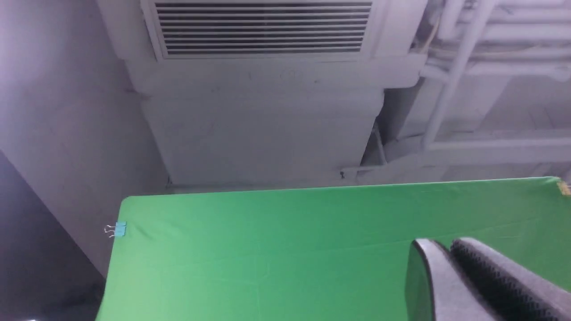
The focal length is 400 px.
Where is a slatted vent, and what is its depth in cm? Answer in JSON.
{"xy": [211, 28], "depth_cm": 93.3}
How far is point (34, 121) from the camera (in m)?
0.794
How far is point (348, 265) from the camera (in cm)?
61.4
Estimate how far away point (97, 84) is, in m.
0.973
